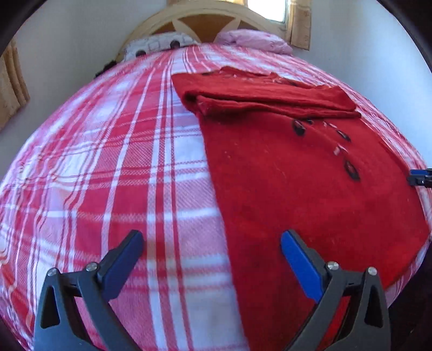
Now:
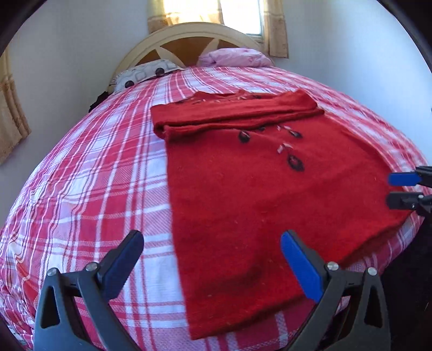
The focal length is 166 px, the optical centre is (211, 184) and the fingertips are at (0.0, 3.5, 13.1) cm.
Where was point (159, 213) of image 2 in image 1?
[202, 220]
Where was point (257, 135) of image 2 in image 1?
[310, 129]
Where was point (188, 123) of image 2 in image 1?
[227, 97]
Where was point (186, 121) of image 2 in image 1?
[225, 95]
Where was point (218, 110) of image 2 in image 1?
[257, 89]
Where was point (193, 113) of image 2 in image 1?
[228, 87]
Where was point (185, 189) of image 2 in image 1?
[237, 186]
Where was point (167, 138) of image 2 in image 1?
[205, 112]
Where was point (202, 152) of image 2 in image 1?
[250, 138]
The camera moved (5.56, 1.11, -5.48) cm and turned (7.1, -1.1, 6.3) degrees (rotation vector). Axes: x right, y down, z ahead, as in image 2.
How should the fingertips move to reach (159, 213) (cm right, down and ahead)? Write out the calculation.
Same point in image 1: (202, 220)
Lens distortion: small
Without the rotation = (202, 220) rotated by (-7.1, 1.1, -6.3) degrees = (210, 243)
Shift in x = 210 - 159 = 51 px
Pixels from centre = 210 - 211 = -1 px
Depth = (focal length * move right - pixels from centre * move ahead) / shift = (166 * 5.56 - (-1) * (-5.48)) / 51 = (922.96 - 5.48) / 51 = 917.48 / 51 = 18.0 cm
Right of the camera ≈ -5.8 cm
Down from the camera ≈ 3.3 cm
Offset = (right, down, depth) - fingertips = (-5.8, 3.3, 18.0) - (0.0, 3.5, 13.1) = (-5.8, -0.2, 4.9) cm
Would closing now pinch that exact spot? no
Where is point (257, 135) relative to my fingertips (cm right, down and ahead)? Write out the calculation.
Same point in image 1: (310, 129)
Lens distortion: too large to triangulate
Estimated depth ≈ 24.0 cm
Right of the camera ≈ 7.1 cm
Down from the camera ≈ -7.4 cm
Offset = (right, down, depth) - fingertips = (7.1, -7.4, 24.0) - (0.0, 3.5, 13.1) = (7.1, -10.9, 10.9) cm
Would closing now pinch that exact spot? no
